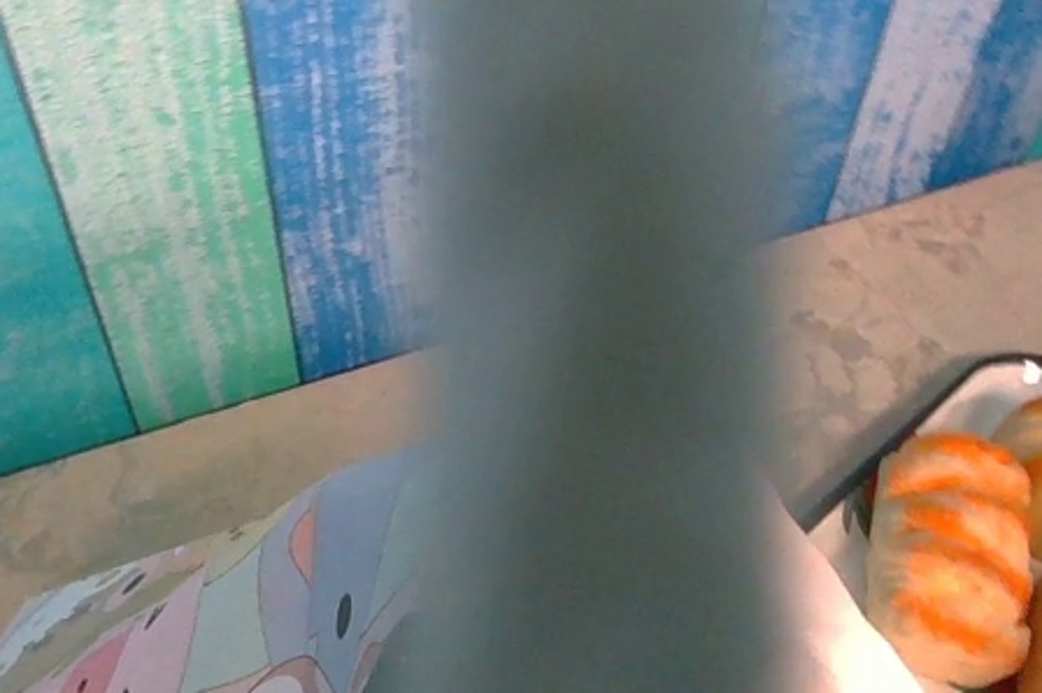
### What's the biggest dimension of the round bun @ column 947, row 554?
107 millimeters

